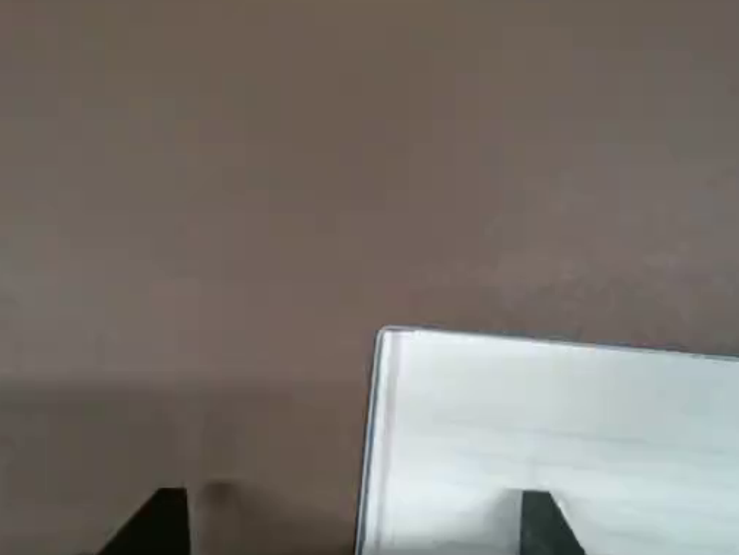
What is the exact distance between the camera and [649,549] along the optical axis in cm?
14.0

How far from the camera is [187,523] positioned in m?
0.139

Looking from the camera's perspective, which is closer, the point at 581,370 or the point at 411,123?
the point at 581,370

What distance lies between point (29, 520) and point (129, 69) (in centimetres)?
13.4

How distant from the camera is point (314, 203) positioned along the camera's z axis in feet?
0.547

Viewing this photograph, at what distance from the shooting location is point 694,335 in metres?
0.158

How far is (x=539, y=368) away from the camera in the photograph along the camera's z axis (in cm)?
14.8

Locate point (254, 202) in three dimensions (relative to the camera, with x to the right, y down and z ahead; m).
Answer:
(-0.033, -0.022, 0.167)

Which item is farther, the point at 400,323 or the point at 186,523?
the point at 400,323

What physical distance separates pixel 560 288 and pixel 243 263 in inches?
3.60

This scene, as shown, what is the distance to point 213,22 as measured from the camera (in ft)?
0.572

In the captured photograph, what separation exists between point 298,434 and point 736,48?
17.1cm

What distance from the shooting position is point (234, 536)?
156 millimetres

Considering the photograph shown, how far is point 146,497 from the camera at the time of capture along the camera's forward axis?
0.519ft

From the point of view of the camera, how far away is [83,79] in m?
0.174

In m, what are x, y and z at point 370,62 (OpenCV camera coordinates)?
(0.000, -0.063, 0.171)

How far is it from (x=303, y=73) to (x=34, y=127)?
0.266 ft

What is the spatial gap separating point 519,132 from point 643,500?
4.22 inches

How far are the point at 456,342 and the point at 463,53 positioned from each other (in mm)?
86

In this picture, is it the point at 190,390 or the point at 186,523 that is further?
the point at 190,390

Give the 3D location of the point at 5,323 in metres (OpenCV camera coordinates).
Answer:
(-0.105, 0.013, 0.166)
